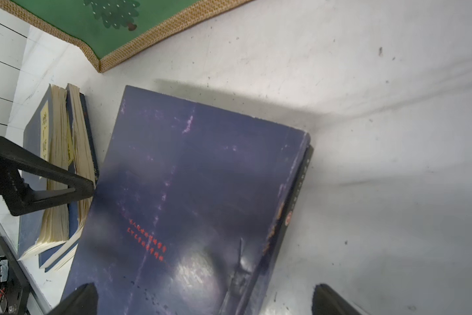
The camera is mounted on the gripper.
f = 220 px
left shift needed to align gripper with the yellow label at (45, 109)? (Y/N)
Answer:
Y
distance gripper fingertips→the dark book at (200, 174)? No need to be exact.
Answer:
about 6 cm
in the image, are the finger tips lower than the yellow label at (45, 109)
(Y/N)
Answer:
Y
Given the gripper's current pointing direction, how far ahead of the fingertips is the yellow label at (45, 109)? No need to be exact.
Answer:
about 22 cm
